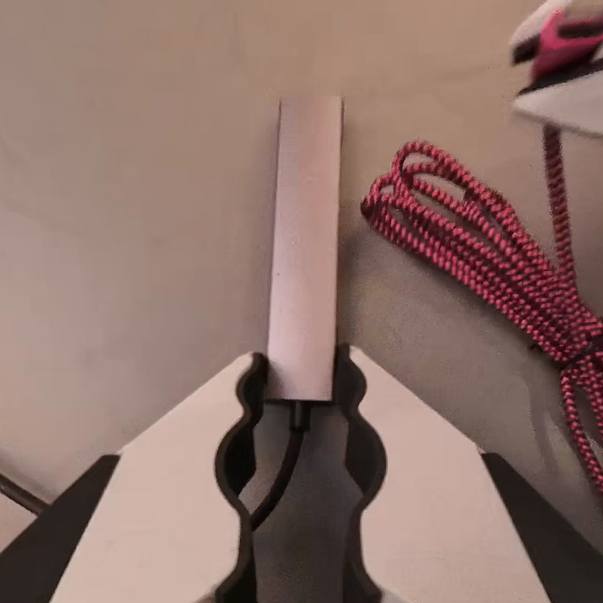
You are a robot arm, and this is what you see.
Q: Of the two, the plug near 572,36 and the surface at 90,566, which one is farther back?
A: the plug near 572,36
Q: Which has the lower depth value, the surface at 265,448 or the surface at 481,119?
A: the surface at 265,448
Q: Compute the depth of the surface at 34,461 in camera coordinates.
A: 0.145m
Q: Is the surface at 419,472 nearer the camera than the slim grey hub near 304,230 is? Yes or no?
A: yes
Q: How far away does the surface at 157,201 sit from the point where this was shot?
A: 0.178m
Q: Find the distance between the surface at 201,115 and the camera.
A: 0.191m
